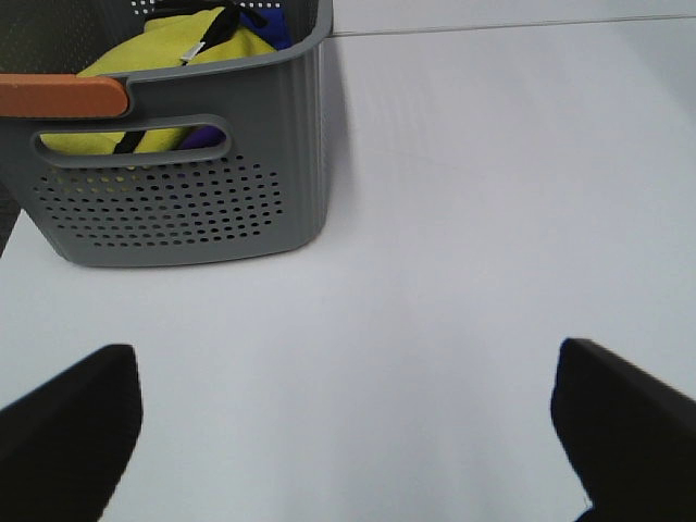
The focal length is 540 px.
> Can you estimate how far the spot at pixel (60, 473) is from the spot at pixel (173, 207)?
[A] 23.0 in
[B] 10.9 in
[B] 10.9 in
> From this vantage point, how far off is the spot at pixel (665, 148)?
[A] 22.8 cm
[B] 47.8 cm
[B] 47.8 cm
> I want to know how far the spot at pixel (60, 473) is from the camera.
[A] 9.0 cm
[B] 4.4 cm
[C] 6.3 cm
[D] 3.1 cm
[A] 9.0 cm
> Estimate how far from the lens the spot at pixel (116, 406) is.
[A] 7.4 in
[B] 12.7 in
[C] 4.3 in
[C] 4.3 in
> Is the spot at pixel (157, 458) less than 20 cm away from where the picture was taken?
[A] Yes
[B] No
[B] No
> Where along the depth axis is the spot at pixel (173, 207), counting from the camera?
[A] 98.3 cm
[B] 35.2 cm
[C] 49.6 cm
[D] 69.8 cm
[B] 35.2 cm
